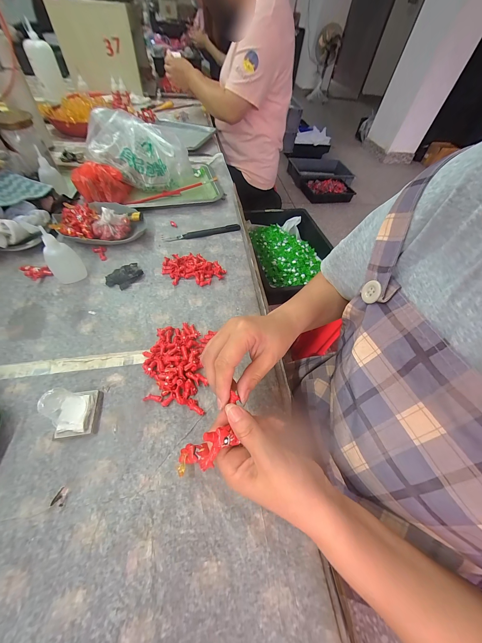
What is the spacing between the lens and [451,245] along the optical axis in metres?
0.19

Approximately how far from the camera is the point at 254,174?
98.3cm

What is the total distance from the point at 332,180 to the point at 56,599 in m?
2.48

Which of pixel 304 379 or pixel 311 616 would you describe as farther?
pixel 304 379

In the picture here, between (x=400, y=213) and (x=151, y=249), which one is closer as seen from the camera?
(x=400, y=213)

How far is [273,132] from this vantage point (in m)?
0.91

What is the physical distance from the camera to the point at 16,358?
310 millimetres

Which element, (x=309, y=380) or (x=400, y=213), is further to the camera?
(x=309, y=380)

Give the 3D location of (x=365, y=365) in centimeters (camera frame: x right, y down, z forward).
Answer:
(12.7, 4.5, 23.7)

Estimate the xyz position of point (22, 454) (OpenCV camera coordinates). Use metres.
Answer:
(-0.233, 0.142, 0.249)

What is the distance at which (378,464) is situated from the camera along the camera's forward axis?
0.21 meters

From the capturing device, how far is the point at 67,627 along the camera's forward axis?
18.5cm

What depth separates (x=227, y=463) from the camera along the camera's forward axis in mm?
197

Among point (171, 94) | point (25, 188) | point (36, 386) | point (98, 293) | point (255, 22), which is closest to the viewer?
point (36, 386)

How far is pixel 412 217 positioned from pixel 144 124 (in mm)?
601

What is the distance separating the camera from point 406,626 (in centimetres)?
16.7

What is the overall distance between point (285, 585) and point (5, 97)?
1.10 meters

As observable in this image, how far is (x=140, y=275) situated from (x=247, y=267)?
0.19m

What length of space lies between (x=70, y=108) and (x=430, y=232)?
1031 millimetres

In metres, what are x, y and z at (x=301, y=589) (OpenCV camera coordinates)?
(0.053, 0.235, 0.205)

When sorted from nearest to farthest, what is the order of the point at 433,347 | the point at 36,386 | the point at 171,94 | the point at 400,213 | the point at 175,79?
the point at 433,347, the point at 400,213, the point at 36,386, the point at 175,79, the point at 171,94

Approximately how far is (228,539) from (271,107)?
1.17 m

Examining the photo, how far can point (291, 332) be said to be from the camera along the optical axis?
26.4 centimetres
